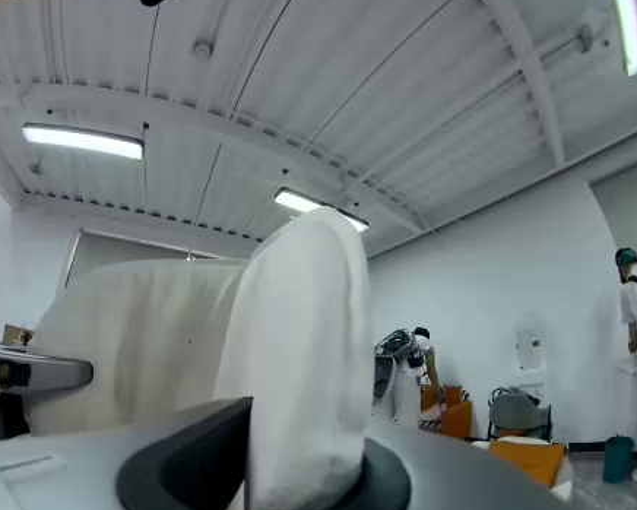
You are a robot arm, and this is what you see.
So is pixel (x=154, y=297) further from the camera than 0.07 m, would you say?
Yes.
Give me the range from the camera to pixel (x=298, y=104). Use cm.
165 cm.
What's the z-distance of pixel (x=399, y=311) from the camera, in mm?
3242 mm.
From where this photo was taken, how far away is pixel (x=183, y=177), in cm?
216 cm.
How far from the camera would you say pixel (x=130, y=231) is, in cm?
253 cm.
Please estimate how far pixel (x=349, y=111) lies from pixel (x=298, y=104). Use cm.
42 cm.
